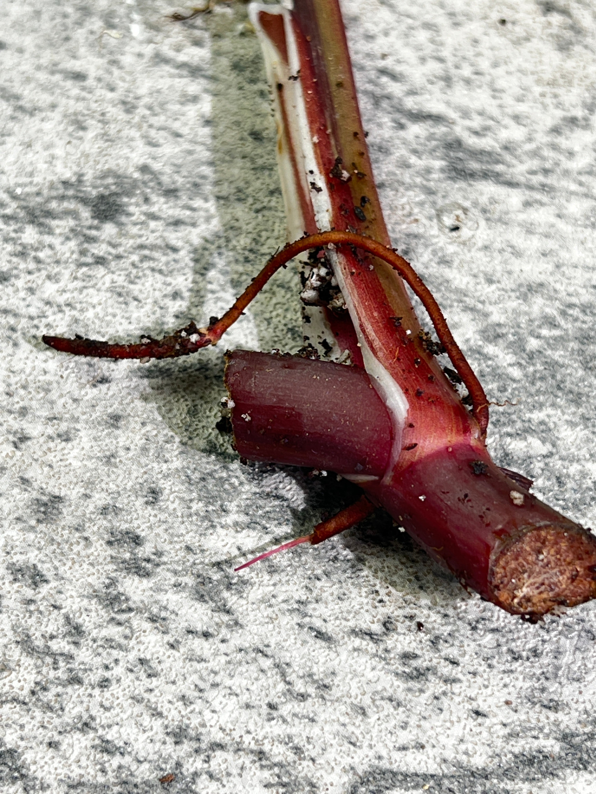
> What's the depth of the curved aerial root at (233, 313) in this frame? (in cm) Number only.
18.3
> distance camera the thin pink root tip
(in cm) Number only.
18.5
> Determine the distance from the thin pink root tip at (275, 551) to the curved aerial root at (233, 313). (in cm) Number only.
3.7
